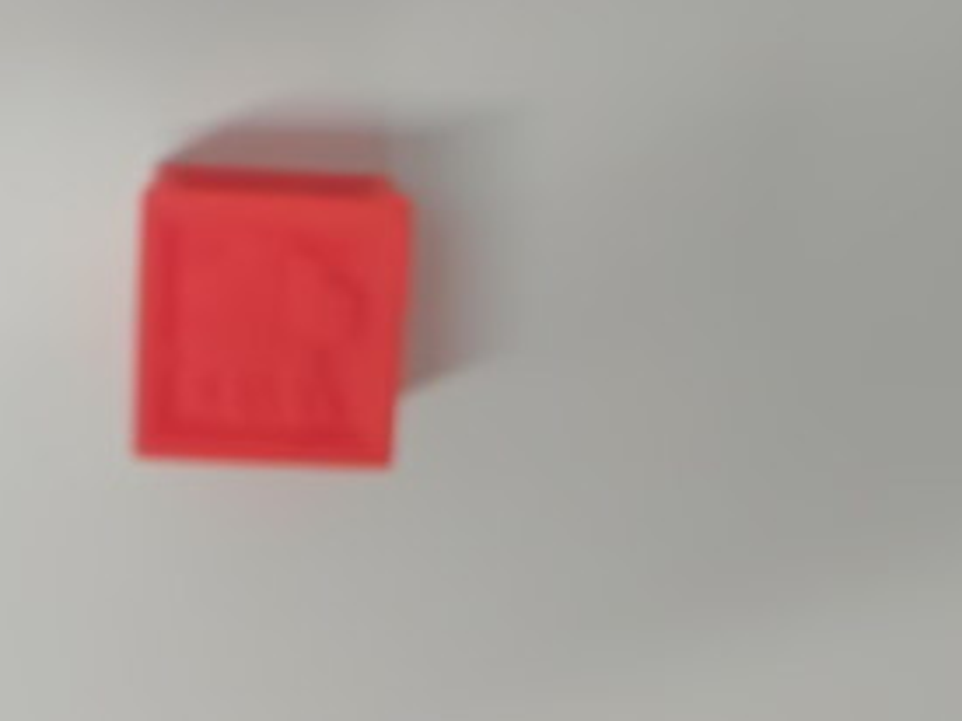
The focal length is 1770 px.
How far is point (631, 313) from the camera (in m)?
0.405
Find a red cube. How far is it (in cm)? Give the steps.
Location: (274, 274)
Edge pixels: (140, 310), (402, 323)
Apparent span = sqrt((402 - 140)**2 + (323 - 310)**2) = 262 px
Real span ~ 5.3 cm
Distance from the camera = focal length * real span / apparent span = 1770 * 5.3 / 262 = 35.8 cm
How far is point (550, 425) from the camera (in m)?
0.413
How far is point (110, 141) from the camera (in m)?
0.396
